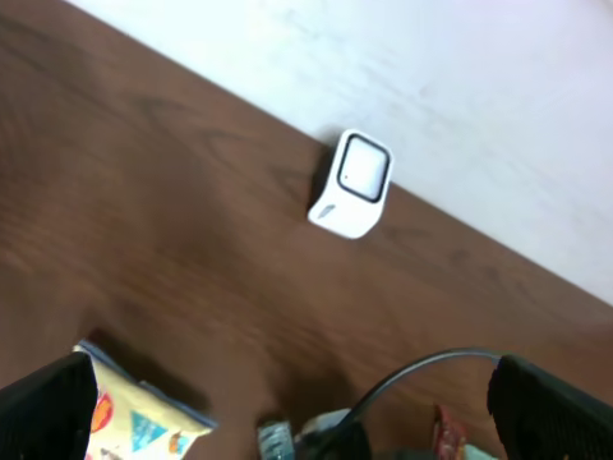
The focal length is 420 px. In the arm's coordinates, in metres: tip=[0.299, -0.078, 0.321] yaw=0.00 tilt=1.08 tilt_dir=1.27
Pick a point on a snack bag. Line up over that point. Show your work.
Snack bag: at (147, 427)
Going straight down, the gripper lands at: (102, 444)
Error right in the picture ≈ 0.031 m
Error up in the picture ≈ 0.013 m
Picture right, in the arm's axes = (cos(yaw), sin(yaw)) = (cos(0.00), sin(0.00)) = (1.000, 0.000)
Picture up, in the arm's axes = (-sin(yaw), cos(yaw)) = (0.000, 1.000)
Move = error right × picture right + error up × picture up = 0.031 × (1.000, 0.000) + 0.013 × (0.000, 1.000) = (0.031, 0.013) m
Goal = tip + move = (0.299, -0.078) + (0.031, 0.013) = (0.330, -0.065) m
Length of the move = √(0.031² + 0.013²) = 0.034 m
Lined up already (within 0.02 m)? 0.034 ≥ 0.02, so no
